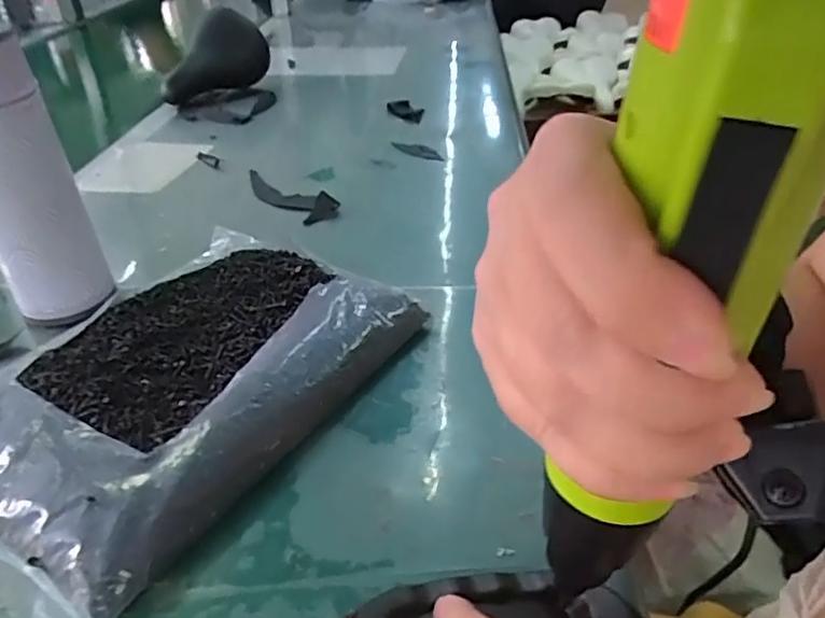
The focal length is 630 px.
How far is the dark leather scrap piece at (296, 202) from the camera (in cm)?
68.7
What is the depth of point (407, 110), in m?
0.905
